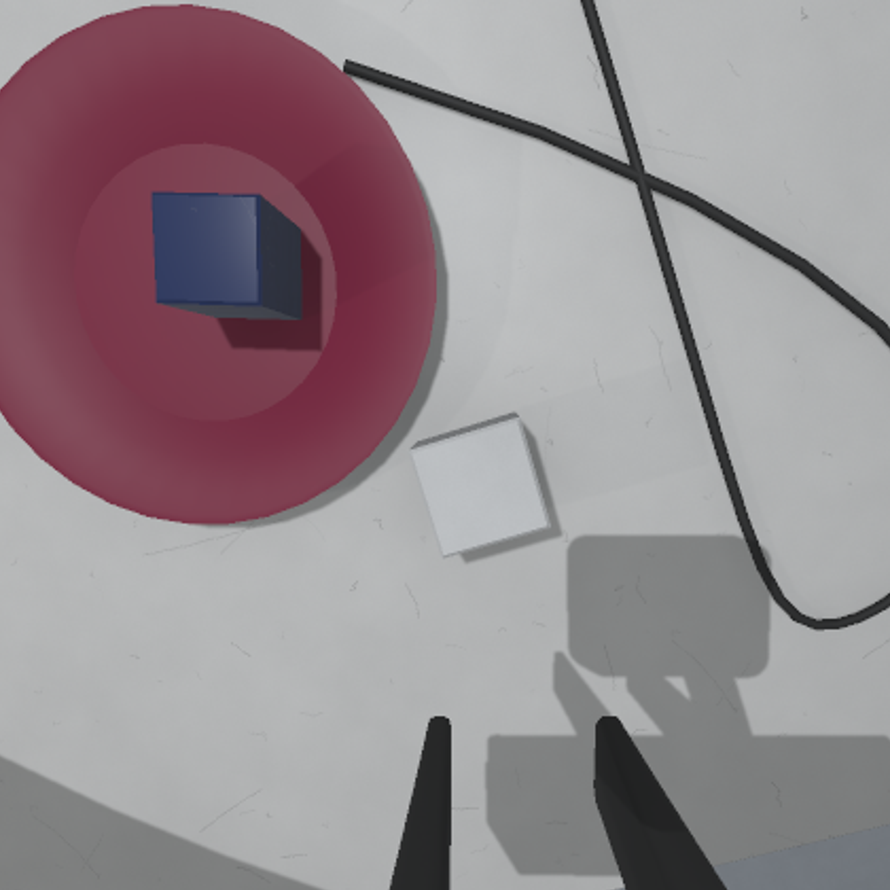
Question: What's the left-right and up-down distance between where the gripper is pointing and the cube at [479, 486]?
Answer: Correction is 0.003 m to the left and 0.024 m up.

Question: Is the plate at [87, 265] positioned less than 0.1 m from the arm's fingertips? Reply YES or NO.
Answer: NO.

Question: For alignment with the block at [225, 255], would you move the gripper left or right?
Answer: Easy: left.

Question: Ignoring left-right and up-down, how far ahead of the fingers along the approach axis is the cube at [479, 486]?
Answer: Something like 0.126 m.

